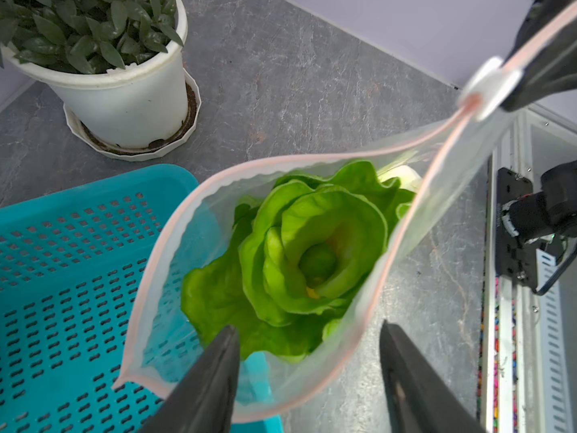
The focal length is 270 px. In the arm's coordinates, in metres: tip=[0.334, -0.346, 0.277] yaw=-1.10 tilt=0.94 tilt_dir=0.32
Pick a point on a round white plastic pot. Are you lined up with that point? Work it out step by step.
Round white plastic pot: pixel (130, 104)
Going straight down, the gripper lands at: (261, 334)
Gap right in the image ≈ -0.160 m
Gap up in the image ≈ 0.207 m
Image right, in the arm's axes = (cos(yaw), sin(yaw)) = (cos(-1.10), sin(-1.10)) = (0.454, -0.891)
Image up, in the arm's axes = (-sin(yaw), cos(yaw)) = (0.891, 0.454)
Move = gap right × image right + gap up × image up = -0.160 × (0.454, -0.891) + 0.207 × (0.891, 0.454) = (0.112, 0.237) m
Target = tip + move = (0.334, -0.346) + (0.112, 0.237) = (0.446, -0.109) m
Length of the move = √(0.112² + 0.237²) = 0.262 m
Lined up (within 0.02 m)? 0.262 ≥ 0.02, so no
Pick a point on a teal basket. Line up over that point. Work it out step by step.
Teal basket: pixel (28, 274)
Going straight down, the gripper lands at: (261, 334)
Gap right in the image ≈ -0.235 m
Gap up in the image ≈ 0.050 m
Image right, in the arm's axes = (cos(yaw), sin(yaw)) = (cos(-1.10), sin(-1.10)) = (0.454, -0.891)
Image up, in the arm's axes = (-sin(yaw), cos(yaw)) = (0.891, 0.454)
Move = gap right × image right + gap up × image up = -0.235 × (0.454, -0.891) + 0.050 × (0.891, 0.454) = (-0.062, 0.232) m
Target = tip + move = (0.334, -0.346) + (-0.062, 0.232) = (0.272, -0.114) m
Length of the move = √((-0.062)² + 0.232²) = 0.240 m
Lined up already (within 0.02 m)? 0.240 ≥ 0.02, so no
